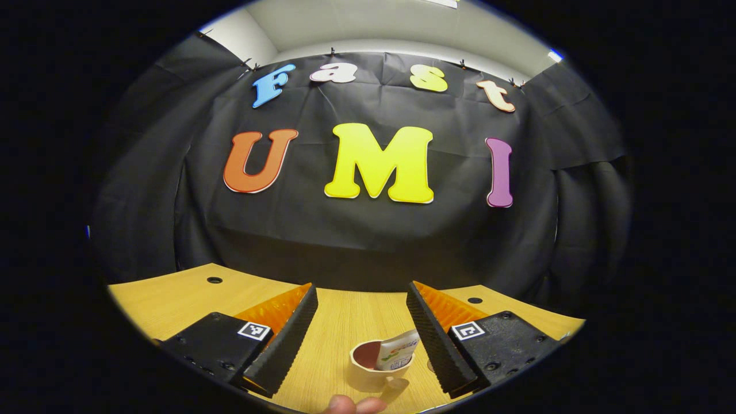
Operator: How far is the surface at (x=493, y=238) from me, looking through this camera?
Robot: 56.4 centimeters
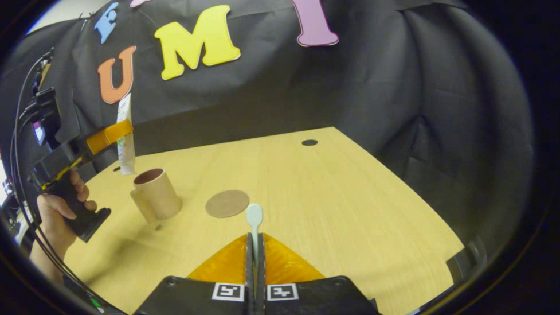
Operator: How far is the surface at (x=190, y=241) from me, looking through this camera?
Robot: 25.2 centimeters
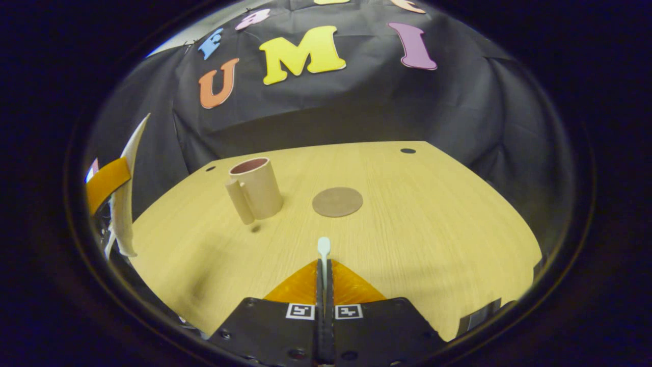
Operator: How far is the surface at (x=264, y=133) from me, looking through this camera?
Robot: 66.5 centimeters
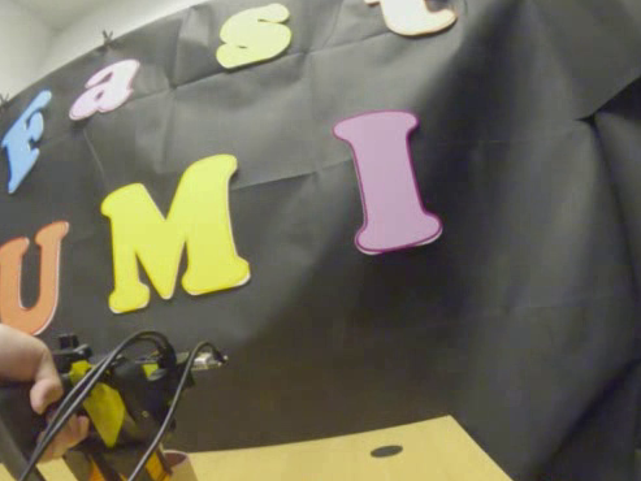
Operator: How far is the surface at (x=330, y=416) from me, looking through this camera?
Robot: 74.4 centimeters
